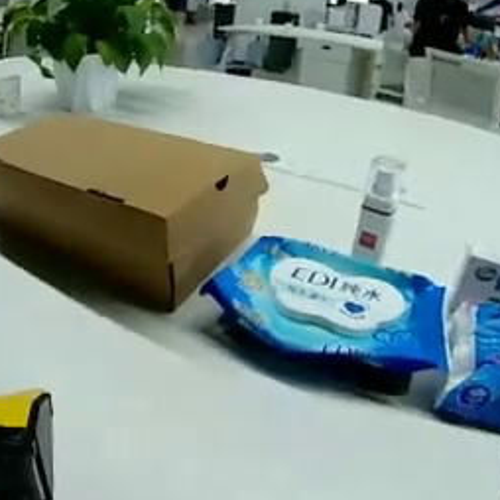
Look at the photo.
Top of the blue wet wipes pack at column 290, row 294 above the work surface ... 1.6 inches
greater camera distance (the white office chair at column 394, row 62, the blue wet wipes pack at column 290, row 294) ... the white office chair
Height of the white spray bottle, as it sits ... 4.7 inches
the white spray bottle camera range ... 13.6 inches
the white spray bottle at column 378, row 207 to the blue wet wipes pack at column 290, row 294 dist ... 4.2 inches
